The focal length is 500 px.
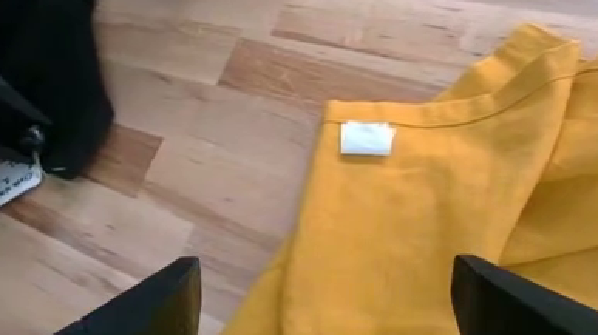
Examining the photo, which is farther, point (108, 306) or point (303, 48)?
point (303, 48)

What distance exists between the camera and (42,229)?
33.1cm

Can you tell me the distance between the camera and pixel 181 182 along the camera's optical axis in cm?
31.2

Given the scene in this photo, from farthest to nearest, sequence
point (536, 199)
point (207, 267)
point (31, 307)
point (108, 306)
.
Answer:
point (31, 307), point (207, 267), point (536, 199), point (108, 306)

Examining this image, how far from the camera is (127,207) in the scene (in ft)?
1.040

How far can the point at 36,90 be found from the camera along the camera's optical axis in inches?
14.42

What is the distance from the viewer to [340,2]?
32.8 centimetres

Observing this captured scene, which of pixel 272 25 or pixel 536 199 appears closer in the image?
pixel 536 199

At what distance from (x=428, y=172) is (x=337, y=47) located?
107 millimetres

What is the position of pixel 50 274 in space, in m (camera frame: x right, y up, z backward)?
(-0.161, -0.069, -0.316)

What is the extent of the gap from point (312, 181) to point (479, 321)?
180 mm

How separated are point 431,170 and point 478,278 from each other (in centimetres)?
16.7

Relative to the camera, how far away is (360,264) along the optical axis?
0.799 feet

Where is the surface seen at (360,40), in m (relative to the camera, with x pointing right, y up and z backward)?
(0.038, 0.077, -0.312)

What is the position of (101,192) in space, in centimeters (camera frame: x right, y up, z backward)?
(-13.1, -1.6, -32.8)

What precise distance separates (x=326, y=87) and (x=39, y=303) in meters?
0.227

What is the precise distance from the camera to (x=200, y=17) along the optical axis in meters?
0.359

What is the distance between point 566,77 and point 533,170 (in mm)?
47

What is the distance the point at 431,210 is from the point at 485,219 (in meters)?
0.027

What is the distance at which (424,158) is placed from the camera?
10.18 inches

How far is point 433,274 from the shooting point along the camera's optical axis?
22.9cm

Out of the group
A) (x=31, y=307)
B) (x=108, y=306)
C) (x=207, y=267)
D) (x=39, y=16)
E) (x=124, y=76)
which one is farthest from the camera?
(x=39, y=16)

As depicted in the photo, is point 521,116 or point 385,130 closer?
point 521,116
